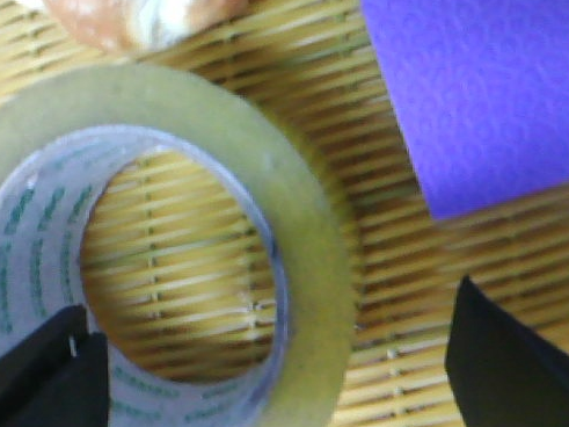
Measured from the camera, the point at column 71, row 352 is 0.10 m away.
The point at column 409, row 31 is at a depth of 0.11 m.
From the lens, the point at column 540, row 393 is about 0.08 m away.
